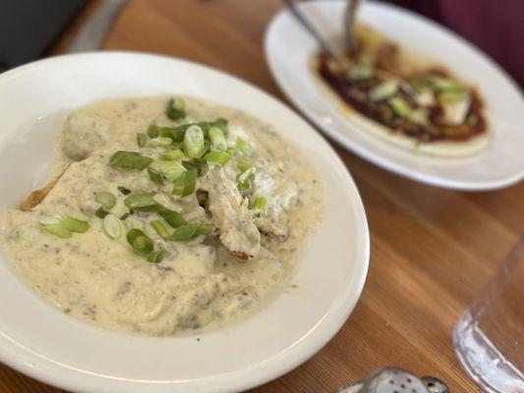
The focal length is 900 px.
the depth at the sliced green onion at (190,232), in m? 0.565 m
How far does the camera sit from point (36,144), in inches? 24.1 in
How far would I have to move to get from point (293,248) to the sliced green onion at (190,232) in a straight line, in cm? 8.0 cm
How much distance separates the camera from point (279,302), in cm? 55.6 cm
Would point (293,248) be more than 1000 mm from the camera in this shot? no
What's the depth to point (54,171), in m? 0.620 m
